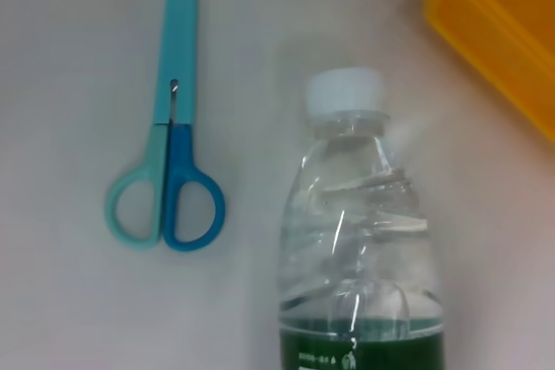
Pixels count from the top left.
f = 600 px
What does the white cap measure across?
17 millimeters
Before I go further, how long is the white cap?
31 millimeters
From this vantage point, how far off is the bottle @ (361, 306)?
206 millimeters
